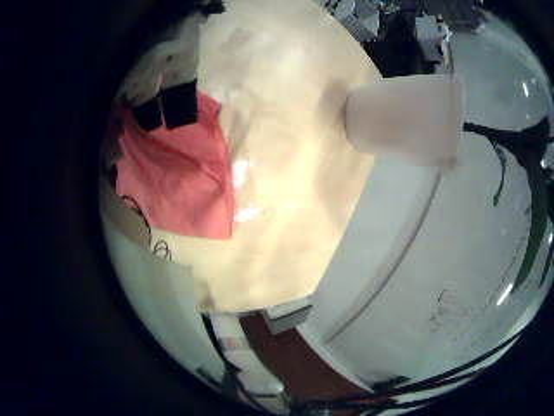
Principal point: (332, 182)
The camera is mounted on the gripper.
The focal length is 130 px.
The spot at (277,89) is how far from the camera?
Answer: 155 mm.
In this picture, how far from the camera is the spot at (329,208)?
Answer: 310 mm.
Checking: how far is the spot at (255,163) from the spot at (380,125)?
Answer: 203 mm.
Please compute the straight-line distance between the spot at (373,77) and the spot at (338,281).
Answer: 1186 mm.
